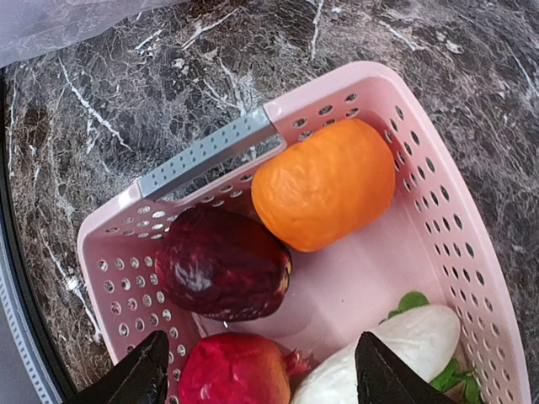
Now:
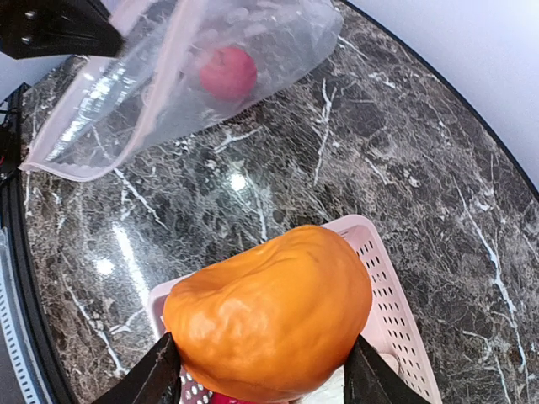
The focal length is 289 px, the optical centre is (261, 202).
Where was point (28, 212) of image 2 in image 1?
[11, 173]
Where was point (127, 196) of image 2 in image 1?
[92, 125]
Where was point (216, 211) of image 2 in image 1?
[186, 116]
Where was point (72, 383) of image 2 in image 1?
[60, 352]
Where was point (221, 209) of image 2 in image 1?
[192, 111]
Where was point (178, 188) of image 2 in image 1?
[143, 99]
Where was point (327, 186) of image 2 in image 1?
[329, 59]
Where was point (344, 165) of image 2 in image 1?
[350, 32]
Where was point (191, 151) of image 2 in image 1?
[156, 55]
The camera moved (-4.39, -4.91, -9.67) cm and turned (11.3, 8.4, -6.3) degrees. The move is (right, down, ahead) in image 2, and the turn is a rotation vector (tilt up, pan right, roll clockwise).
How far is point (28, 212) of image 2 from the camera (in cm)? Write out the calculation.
Match in image 1: (11, 173)
Lens distortion: too large to triangulate
Depth: about 38.3 cm
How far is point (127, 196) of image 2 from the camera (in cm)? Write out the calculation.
Match in image 1: (92, 125)
Lens distortion: too large to triangulate
Depth: about 36.5 cm
